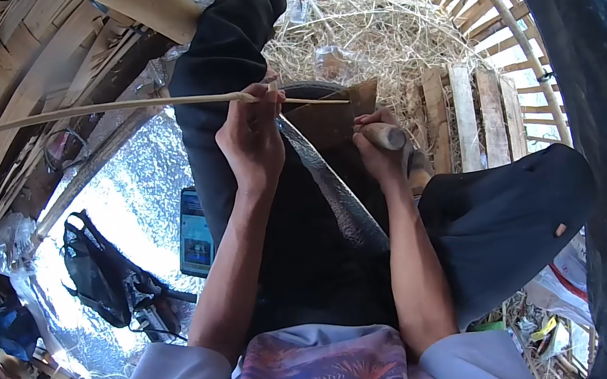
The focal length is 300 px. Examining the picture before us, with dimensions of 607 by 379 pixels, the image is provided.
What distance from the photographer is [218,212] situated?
1.250 feet

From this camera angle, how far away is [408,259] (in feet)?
1.23

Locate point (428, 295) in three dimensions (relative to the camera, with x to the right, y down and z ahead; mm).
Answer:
(163, 135, 339)

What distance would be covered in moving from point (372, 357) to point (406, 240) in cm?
16.9

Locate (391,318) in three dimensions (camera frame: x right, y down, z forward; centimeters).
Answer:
(12.2, 17.7, 36.8)

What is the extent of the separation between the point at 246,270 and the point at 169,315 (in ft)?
1.20

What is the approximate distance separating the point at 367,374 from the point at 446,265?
19.7cm

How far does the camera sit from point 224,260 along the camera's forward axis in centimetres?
34.3

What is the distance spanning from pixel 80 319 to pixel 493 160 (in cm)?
131.2

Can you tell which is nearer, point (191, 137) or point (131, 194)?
point (191, 137)

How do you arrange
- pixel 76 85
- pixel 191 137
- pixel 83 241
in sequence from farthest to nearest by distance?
pixel 83 241, pixel 76 85, pixel 191 137

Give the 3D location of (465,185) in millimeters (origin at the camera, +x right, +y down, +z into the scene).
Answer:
(287, -10, 466)

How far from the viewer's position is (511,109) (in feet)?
2.59

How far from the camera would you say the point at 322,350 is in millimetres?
296

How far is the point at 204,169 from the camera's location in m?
0.37

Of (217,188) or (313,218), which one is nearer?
(217,188)

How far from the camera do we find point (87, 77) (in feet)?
1.34

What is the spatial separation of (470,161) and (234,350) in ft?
2.51

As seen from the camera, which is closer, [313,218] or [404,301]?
[404,301]

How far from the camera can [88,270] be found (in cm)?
54.0

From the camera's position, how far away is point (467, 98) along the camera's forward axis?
2.476 ft

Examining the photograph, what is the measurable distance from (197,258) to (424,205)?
470mm

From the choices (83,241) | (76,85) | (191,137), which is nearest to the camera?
(191,137)
